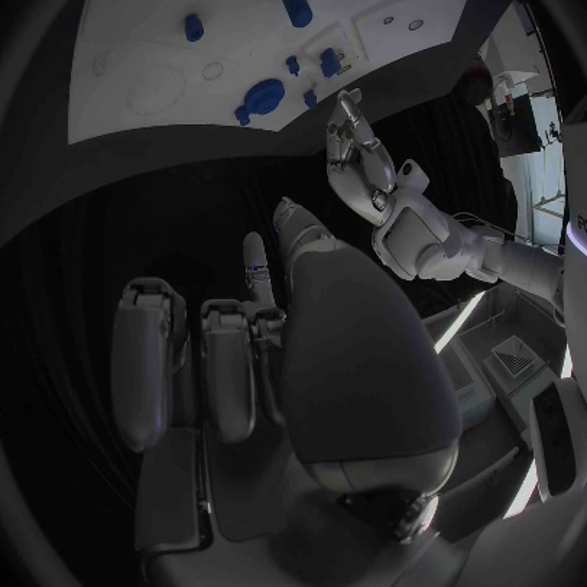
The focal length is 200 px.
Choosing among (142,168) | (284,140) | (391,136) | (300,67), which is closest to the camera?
(300,67)

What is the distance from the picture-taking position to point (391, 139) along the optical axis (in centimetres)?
89.7

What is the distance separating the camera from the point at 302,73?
0.211 m

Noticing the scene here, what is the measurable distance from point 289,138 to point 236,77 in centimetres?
33.8

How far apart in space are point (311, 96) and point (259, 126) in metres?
0.117

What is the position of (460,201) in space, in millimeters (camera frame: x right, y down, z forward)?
(1099, -474, 930)

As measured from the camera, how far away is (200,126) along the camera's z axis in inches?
9.25

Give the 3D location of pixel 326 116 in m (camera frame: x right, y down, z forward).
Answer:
(0.081, -0.365, 0.413)

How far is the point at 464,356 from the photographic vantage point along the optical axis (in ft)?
6.212

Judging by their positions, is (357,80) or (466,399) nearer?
(357,80)

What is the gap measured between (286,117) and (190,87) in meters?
0.247

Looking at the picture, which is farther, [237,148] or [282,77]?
[237,148]

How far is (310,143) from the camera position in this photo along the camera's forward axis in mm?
613

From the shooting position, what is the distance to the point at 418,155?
91.4 centimetres

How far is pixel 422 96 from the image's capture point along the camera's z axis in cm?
40.2

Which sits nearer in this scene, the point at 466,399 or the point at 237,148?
the point at 237,148

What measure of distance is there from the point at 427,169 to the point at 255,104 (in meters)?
1.192

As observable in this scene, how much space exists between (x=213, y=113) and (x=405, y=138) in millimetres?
1174

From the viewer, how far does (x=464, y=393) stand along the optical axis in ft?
5.075

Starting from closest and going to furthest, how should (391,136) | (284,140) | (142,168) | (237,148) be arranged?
(142,168)
(237,148)
(284,140)
(391,136)

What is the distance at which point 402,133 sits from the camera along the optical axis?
0.894 metres

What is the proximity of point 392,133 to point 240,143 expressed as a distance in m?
1.012

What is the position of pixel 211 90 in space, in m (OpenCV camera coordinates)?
(-0.103, -0.197, 0.174)
